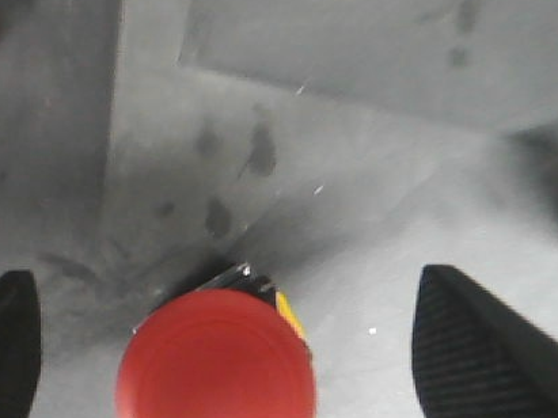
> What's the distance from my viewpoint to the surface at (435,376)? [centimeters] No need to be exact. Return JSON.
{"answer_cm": 12}
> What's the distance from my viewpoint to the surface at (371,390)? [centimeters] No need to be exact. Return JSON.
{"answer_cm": 22}
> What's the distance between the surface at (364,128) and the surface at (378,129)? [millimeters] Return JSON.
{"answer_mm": 4}
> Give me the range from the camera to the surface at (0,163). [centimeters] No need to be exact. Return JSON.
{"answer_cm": 21}
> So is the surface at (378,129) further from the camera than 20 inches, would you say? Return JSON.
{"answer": false}
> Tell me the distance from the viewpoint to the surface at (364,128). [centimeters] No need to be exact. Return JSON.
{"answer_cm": 22}
